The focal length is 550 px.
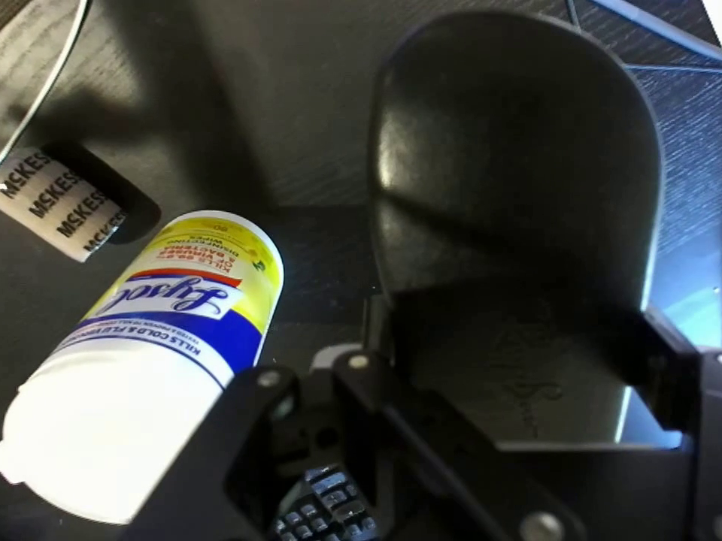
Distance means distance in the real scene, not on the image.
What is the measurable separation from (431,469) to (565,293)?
72mm

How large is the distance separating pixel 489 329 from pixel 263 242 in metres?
0.33

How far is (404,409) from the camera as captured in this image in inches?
3.79

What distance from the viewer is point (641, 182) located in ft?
0.42

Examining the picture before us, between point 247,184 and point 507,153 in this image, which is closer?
point 507,153

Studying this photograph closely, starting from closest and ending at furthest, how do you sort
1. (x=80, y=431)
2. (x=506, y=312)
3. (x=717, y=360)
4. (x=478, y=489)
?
(x=478, y=489) < (x=717, y=360) < (x=506, y=312) < (x=80, y=431)

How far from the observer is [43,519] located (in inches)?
24.73

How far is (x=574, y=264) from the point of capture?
13.4 cm

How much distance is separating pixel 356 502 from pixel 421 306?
1.535 feet

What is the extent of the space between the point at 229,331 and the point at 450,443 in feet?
0.87

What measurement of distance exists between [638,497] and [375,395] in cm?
4.8

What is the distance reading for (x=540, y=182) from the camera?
0.419 ft

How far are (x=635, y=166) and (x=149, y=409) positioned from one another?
0.24m

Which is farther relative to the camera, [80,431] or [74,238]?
[74,238]

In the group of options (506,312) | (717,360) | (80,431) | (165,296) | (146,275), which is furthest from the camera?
(146,275)

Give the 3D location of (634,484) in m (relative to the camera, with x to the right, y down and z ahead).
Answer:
(0.044, 0.034, 0.084)

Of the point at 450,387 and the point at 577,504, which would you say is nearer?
the point at 577,504

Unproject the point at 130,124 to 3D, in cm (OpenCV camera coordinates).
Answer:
(-17.1, -10.9, 42.9)

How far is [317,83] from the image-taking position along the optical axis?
409 mm

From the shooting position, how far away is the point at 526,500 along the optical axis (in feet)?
0.23

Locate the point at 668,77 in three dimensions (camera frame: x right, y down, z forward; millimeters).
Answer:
(230, -145, 394)

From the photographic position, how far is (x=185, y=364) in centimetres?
28.9

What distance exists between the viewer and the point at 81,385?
0.27m
